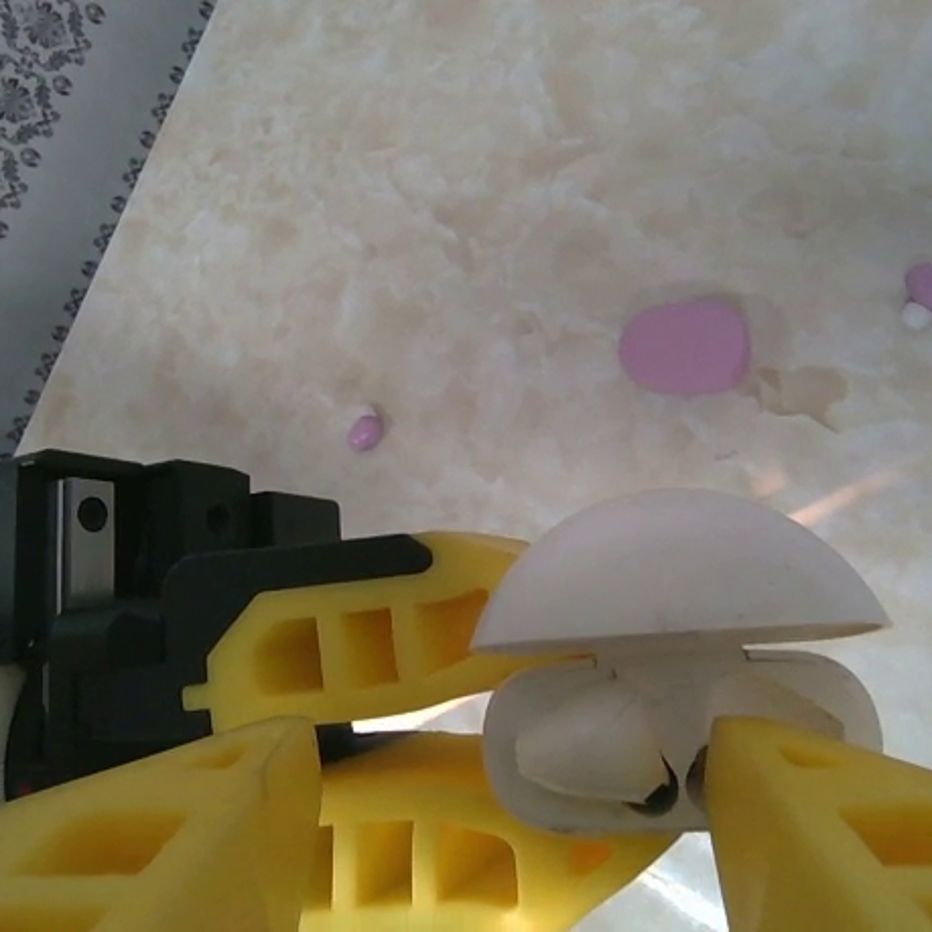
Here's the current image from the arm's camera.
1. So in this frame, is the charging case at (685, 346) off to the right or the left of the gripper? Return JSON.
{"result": "right"}
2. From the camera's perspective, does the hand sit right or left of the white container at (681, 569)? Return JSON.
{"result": "left"}
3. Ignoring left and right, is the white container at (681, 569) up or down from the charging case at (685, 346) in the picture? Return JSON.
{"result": "down"}
